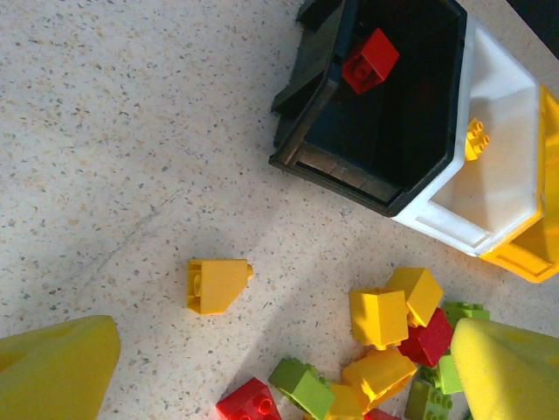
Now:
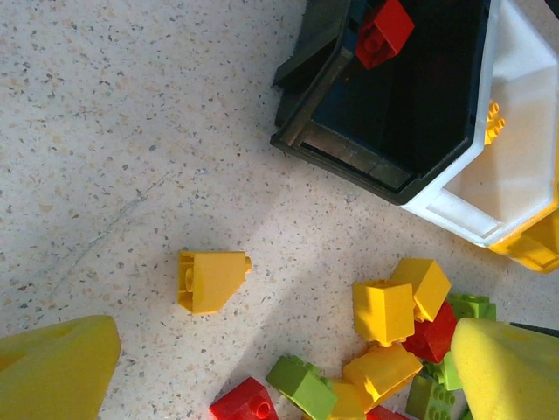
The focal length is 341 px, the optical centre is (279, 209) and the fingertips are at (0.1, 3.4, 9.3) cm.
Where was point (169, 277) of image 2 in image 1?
[180, 283]
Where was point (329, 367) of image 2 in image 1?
[328, 371]
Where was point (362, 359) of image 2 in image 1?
[359, 362]
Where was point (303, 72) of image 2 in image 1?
[298, 99]
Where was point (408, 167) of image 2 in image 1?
[395, 182]
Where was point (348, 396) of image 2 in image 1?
[346, 396]
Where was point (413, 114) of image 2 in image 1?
[401, 133]
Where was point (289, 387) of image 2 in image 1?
[289, 385]
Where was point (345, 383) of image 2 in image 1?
[343, 385]
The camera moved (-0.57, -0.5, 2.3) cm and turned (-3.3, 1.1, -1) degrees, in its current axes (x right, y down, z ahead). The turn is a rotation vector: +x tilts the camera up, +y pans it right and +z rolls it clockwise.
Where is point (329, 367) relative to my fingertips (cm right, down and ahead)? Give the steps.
In image 1: (328, 371)
Lens distortion: small
With the camera's turn undone = (328, 371) rotated by (3.3, -1.1, 1) degrees = (318, 348)
Disparity in y = 348 - 367 = -19 px
Pixels from centre = 348 - 209 = 139 px
Depth = (focal length * move down - pixels from centre * move ahead) / disparity = (341 * (-0.5) - 139 * 2.3) / (-19) = (-170.5 - 319.7) / (-19) = -490.2 / (-19) = 25.8 cm
Right of the camera = (x - centre x) * depth / focal length = (329 - 279) * 25.8 / 341 = 3.8 cm
Down from the camera = (y - centre y) * depth / focal length = (367 - 209) * 25.8 / 341 = 12.0 cm
From the fingertips = (right, down, depth) - fingertips = (3.8, 12.0, 25.8) - (0.1, 3.4, 9.3) = (3.7, 8.6, 16.5) cm
Between the fingers? no
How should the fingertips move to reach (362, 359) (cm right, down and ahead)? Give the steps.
In image 1: (359, 362)
Lens distortion: small
With the camera's turn undone = (359, 362) rotated by (3.3, -1.1, 1) degrees = (348, 340)
Disparity in y = 340 - 359 = -19 px
Pixels from centre = 340 - 209 = 131 px
Depth = (focal length * move down - pixels from centre * move ahead) / disparity = (341 * (-0.5) - 131 * 2.3) / (-19) = (-170.5 - 301.3) / (-19) = -471.8 / (-19) = 24.8 cm
Right of the camera = (x - centre x) * depth / focal length = (362 - 279) * 24.8 / 341 = 6.0 cm
Down from the camera = (y - centre y) * depth / focal length = (359 - 209) * 24.8 / 341 = 10.9 cm
From the fingertips = (right, down, depth) - fingertips = (6.0, 10.9, 24.8) - (0.1, 3.4, 9.3) = (5.9, 7.5, 15.5) cm
Between the fingers? no
